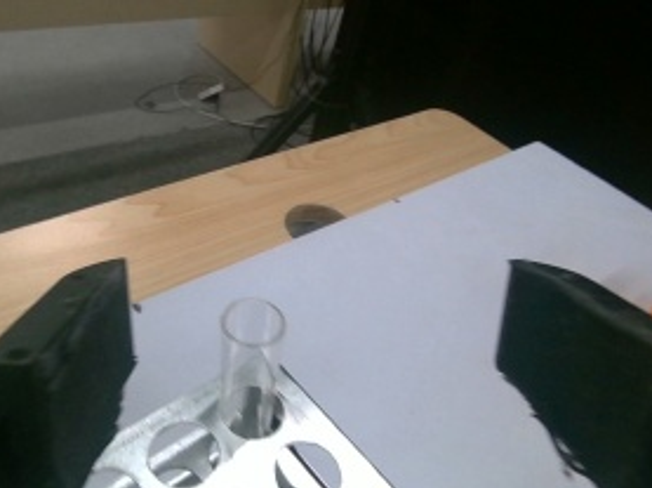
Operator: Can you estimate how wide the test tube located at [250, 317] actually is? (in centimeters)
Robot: Probably around 1.4 centimeters.
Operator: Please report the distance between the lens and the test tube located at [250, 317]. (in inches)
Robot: 5.0 inches or so.
